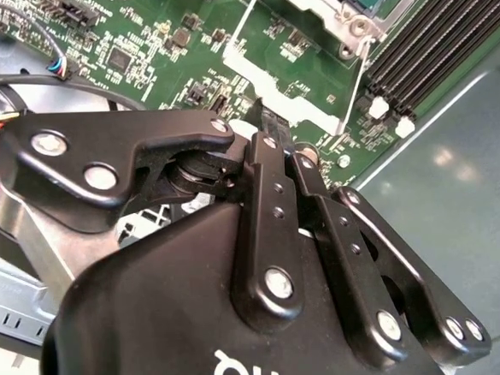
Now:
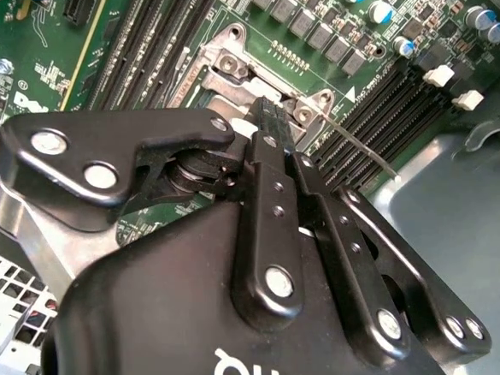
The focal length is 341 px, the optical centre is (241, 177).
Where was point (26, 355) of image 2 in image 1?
hidden
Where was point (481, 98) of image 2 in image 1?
out of view
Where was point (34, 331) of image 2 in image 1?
hidden
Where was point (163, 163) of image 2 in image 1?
on the gripper
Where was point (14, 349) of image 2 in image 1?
hidden
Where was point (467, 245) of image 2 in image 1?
out of view
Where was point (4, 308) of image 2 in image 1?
hidden
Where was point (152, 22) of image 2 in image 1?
out of view
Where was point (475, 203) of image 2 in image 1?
out of view
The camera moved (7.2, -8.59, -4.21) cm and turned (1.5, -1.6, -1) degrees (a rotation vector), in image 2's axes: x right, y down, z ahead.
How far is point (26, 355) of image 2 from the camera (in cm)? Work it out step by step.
Same point in image 1: hidden, so can't triangulate
Estimated depth ~ 19.7 cm
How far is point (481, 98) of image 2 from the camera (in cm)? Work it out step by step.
Same point in image 1: out of view, so can't triangulate
Estimated depth ~ 15.5 cm
